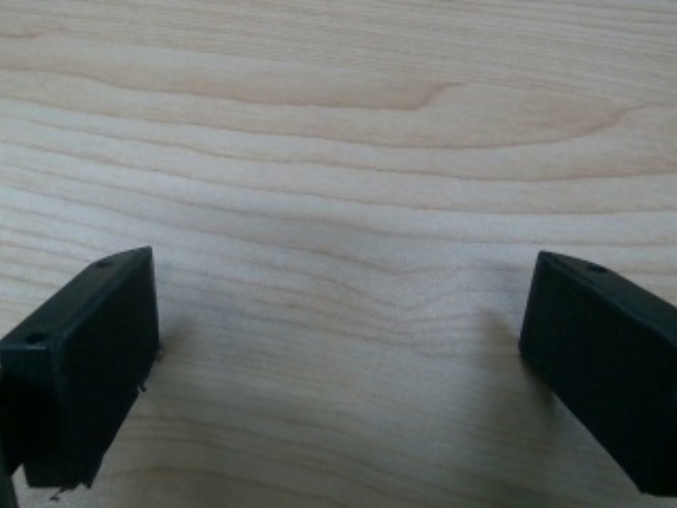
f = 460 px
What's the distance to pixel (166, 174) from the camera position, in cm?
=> ~12.3 cm
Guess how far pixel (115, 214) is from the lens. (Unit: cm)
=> ~11.6 cm
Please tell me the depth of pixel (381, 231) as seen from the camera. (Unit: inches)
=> ~4.7 in
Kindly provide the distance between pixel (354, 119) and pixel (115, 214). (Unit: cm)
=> ~7.3 cm
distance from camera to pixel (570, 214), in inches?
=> ~5.0 in
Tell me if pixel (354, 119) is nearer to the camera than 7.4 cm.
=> no
